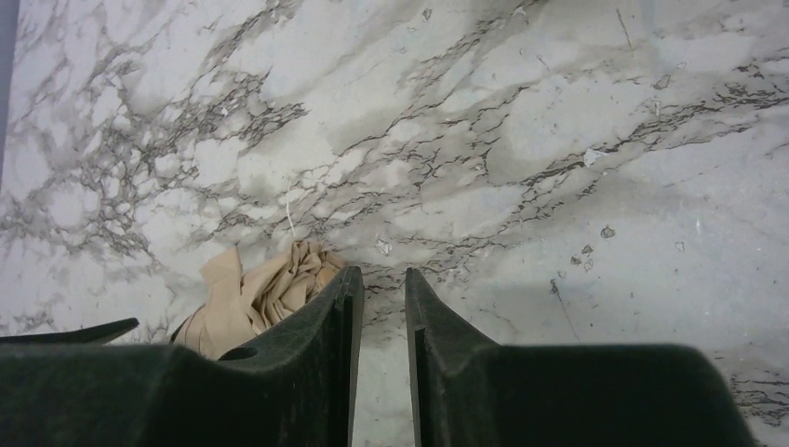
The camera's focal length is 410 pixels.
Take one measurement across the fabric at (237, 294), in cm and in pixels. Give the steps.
True size ≈ 10.4 cm
Opposite edges: (176, 333), (319, 244)
Size in the image = √((319 - 176)² + (333 - 244)²) = 168 px
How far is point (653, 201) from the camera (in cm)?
18.0
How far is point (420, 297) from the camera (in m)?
0.11
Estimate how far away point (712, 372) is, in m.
0.03
